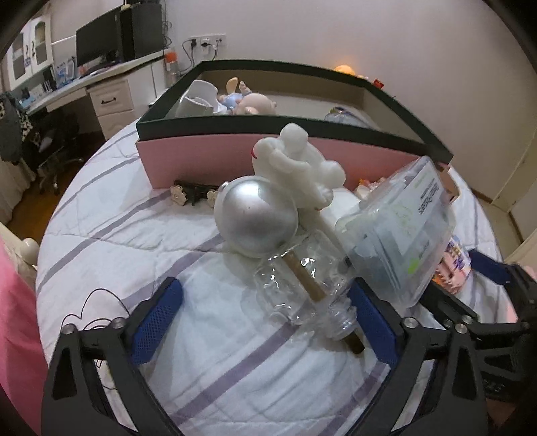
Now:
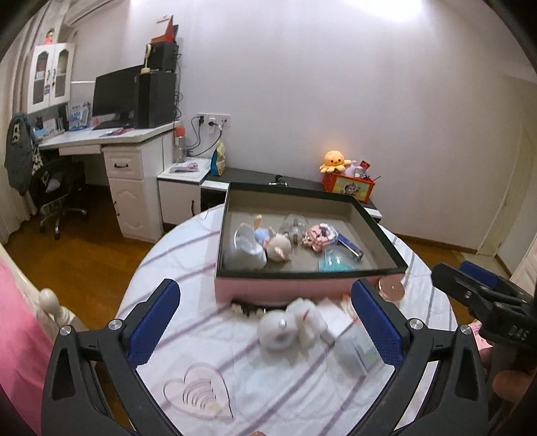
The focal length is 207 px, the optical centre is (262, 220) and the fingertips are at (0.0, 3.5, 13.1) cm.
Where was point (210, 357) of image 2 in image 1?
[119, 278]
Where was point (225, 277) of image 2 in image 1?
[158, 139]
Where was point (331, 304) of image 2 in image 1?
[340, 188]
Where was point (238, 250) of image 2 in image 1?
[183, 103]
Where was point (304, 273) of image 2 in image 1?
[286, 117]
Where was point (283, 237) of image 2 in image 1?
[260, 95]
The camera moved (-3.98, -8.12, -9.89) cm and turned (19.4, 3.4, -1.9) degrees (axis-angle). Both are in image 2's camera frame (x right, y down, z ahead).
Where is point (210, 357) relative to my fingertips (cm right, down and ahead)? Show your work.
Match in image 1: (119, 278)
Lens distortion: too large to triangulate
Estimated depth: about 17.8 cm
Right of the camera: about -5.5 cm
Down from the camera: about 14.3 cm
Offset = (right, down, depth) - fingertips = (-5.5, 14.3, 17.8) - (0.0, 3.5, 13.1) = (-5.5, 10.8, 4.7) cm
If I closed now, would that point be between the fingertips? no
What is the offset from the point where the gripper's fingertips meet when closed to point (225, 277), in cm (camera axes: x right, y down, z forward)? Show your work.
Match in image 1: (158, 139)
Lens distortion: too large to triangulate
Estimated depth: about 22.2 cm
Right of the camera: about -4.2 cm
Down from the camera: about 6.4 cm
Offset = (right, down, depth) - fingertips = (-4.2, 6.4, 22.2) - (0.0, 3.5, 13.1) = (-4.2, 2.9, 9.1) cm
If I closed now, would that point be between the fingertips? no
